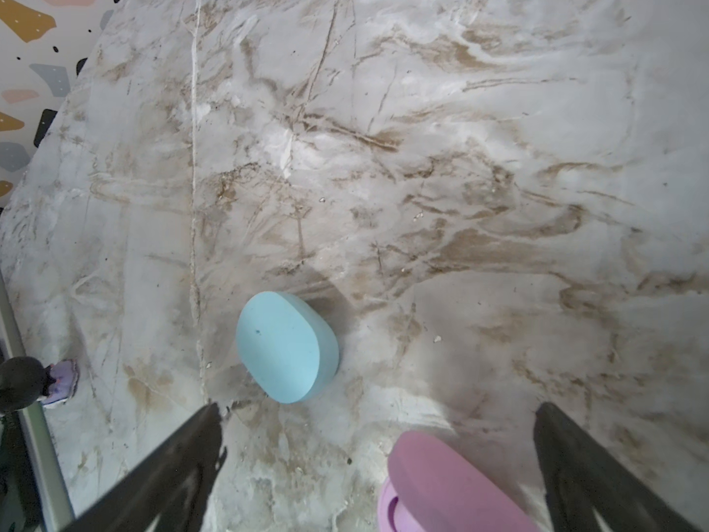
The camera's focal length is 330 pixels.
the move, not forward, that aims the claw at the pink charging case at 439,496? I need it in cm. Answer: 2.0 centimetres to the right, then 2.5 centimetres down
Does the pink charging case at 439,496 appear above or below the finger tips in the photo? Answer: below
